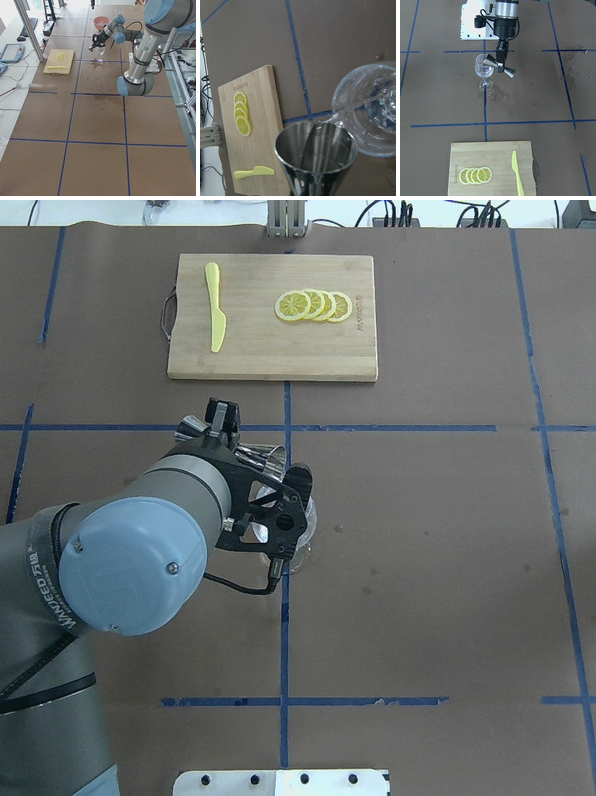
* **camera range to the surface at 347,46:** 34.5 centimetres
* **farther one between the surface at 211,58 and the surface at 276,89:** the surface at 211,58
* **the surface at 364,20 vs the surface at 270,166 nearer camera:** the surface at 364,20
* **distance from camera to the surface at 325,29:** 37.3 centimetres
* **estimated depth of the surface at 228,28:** 58.2 centimetres
